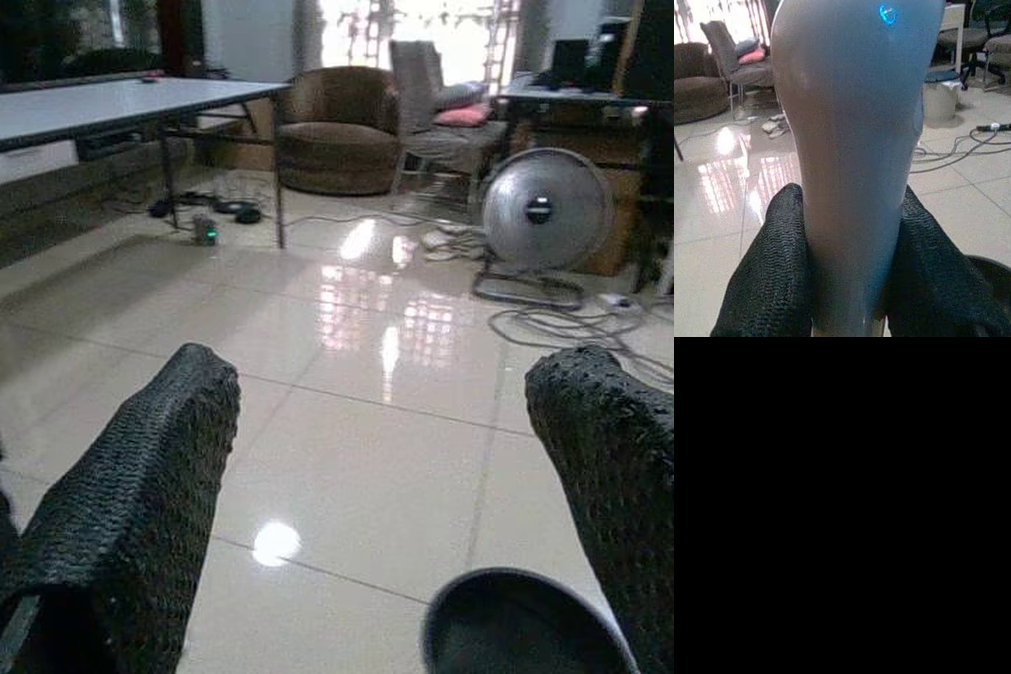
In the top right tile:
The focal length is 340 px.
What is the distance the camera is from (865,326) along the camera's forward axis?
76mm

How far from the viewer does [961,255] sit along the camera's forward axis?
66 millimetres

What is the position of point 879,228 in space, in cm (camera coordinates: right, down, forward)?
(0.7, 1.1, 6.2)

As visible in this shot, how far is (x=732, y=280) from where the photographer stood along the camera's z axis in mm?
60

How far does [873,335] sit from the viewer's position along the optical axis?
0.268 ft

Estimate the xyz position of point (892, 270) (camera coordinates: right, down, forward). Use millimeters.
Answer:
(10, 22, 71)

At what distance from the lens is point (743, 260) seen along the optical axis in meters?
0.06

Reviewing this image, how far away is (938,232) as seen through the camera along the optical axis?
0.228 feet

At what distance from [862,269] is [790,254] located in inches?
0.60

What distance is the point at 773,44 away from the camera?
65 millimetres

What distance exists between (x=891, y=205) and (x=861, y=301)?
24 mm

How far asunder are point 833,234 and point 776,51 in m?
0.04

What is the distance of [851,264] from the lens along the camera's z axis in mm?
65

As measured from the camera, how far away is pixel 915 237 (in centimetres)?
6.7

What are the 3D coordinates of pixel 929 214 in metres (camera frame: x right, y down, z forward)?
(0.019, 0.010, 0.075)
